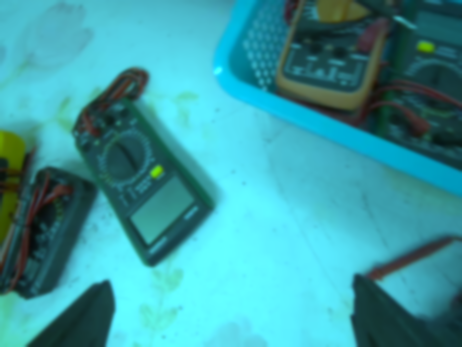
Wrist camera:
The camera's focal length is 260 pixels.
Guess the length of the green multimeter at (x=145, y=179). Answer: 0.155 metres
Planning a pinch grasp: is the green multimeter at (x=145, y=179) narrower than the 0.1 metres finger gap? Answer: yes
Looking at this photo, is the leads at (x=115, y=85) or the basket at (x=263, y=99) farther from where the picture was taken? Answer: the leads
